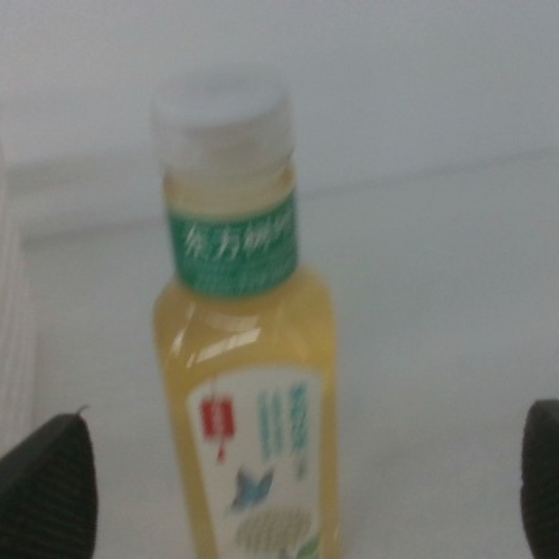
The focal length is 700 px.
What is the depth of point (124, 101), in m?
0.51
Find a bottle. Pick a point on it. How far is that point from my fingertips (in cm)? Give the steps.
Where the fingertips would meet: pixel (308, 463), depth ≈ 11.9 cm
Bottle: pixel (244, 325), depth ≈ 22.0 cm
Ahead = object depth - fingertip depth = 22.0 - 11.9 = 10.1 cm
Right of the fingertips ≈ -1.6 cm
Down from the fingertips ≈ -1.7 cm
Straight-line distance = √(ahead² + right² + down²) = √(10.1² + (-1.6)² + (-1.7)²) = 10.4 cm
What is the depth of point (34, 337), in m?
0.43
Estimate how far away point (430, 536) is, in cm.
32.1
